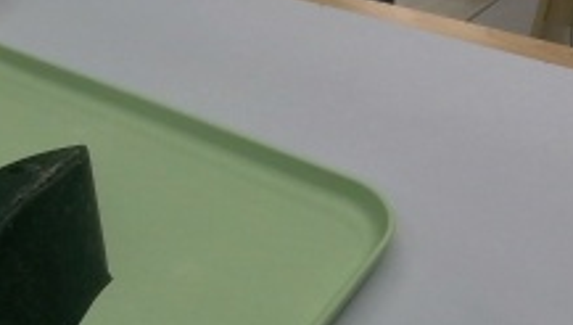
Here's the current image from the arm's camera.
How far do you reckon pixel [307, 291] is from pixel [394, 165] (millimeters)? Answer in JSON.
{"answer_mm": 108}
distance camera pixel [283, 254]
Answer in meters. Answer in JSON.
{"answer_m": 0.247}
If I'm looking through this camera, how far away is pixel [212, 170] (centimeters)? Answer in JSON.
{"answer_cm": 29.9}
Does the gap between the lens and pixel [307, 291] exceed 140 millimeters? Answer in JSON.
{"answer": true}
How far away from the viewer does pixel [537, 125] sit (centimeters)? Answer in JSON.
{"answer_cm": 34.5}
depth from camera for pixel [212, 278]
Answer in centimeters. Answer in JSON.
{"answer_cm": 23.6}
